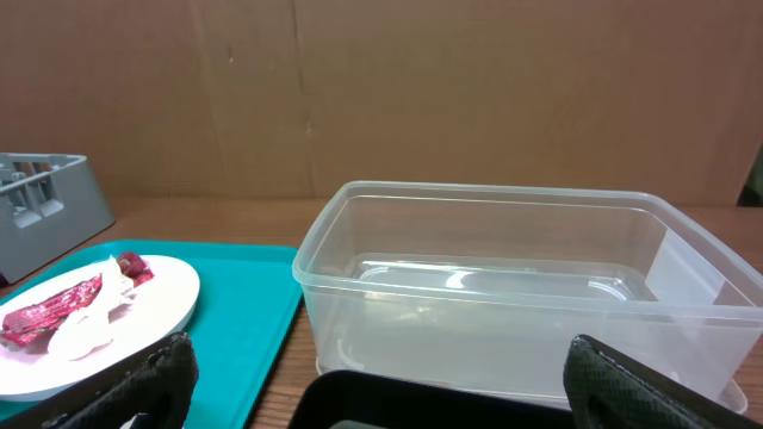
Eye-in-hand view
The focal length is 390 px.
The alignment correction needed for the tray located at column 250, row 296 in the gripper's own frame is 137 millimeters to the left and 179 millimeters down.
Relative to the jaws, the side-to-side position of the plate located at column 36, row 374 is 278 millimeters to the left.
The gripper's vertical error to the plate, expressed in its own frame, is 177 millimeters down.
